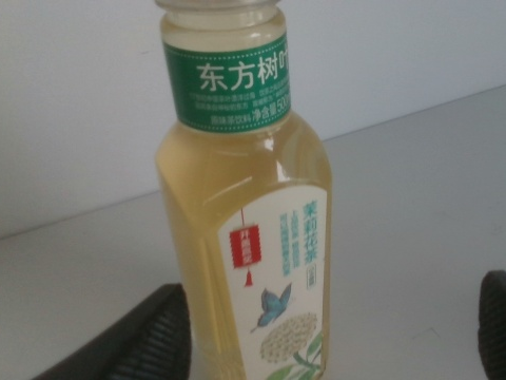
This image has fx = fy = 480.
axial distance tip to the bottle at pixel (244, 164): 0.053 m
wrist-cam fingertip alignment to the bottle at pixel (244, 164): Left 0.030 m, up 0.022 m
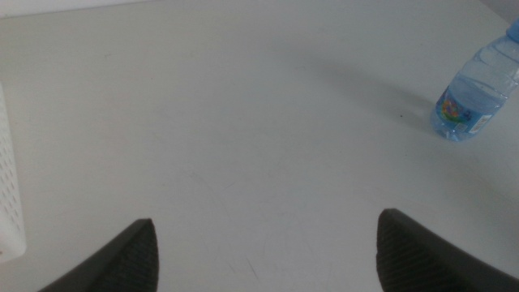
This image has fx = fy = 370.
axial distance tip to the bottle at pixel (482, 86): 0.305 m
